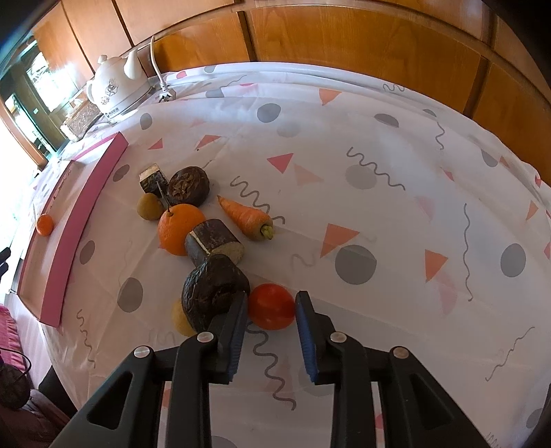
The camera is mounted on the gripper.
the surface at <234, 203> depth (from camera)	0.170 metres
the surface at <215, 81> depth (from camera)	0.313 metres
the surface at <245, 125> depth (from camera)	0.231 metres
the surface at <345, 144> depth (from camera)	0.196 metres
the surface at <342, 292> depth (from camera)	0.136 metres
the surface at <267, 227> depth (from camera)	0.149 metres
